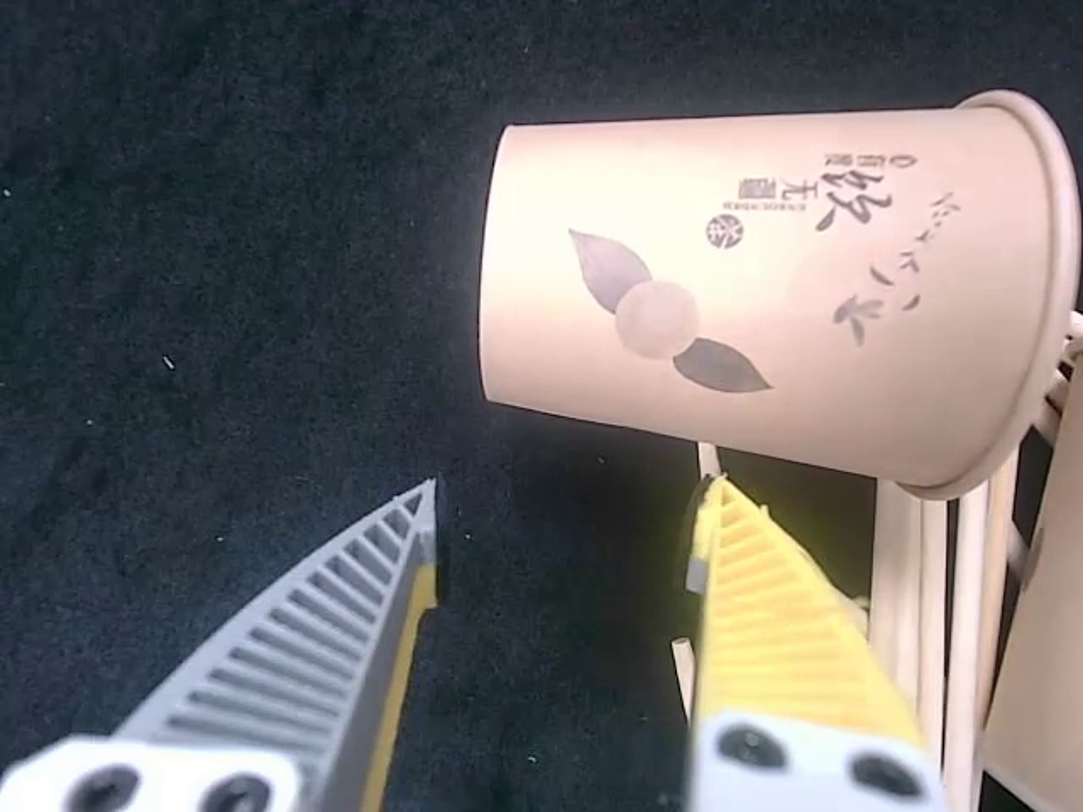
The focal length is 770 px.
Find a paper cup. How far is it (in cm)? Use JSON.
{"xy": [764, 288], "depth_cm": 11.6}
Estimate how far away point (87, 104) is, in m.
0.181
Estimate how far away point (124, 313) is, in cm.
17.7
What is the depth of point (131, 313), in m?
0.178
